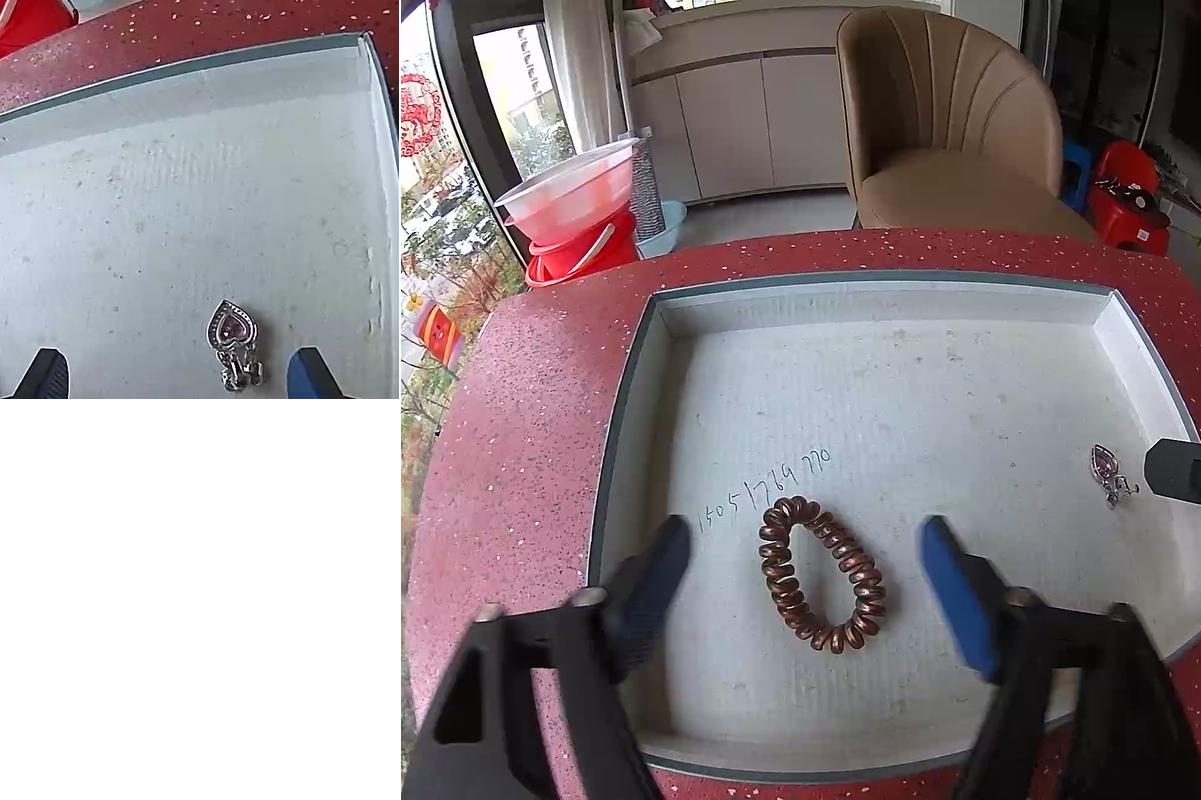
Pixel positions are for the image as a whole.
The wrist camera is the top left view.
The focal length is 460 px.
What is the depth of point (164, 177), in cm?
20.9
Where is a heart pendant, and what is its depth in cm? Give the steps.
Pixel: (237, 341)
Endpoints: (222, 302), (251, 385)
Apparent size = √((251 − 222)² + (385 − 302)²) = 88 px
True size ≈ 3.3 cm
Depth = focal length × true size ÷ apparent size = 460 × 3.3 ÷ 88 = 17.2 cm
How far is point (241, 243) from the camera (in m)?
0.182
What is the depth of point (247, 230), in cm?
18.3
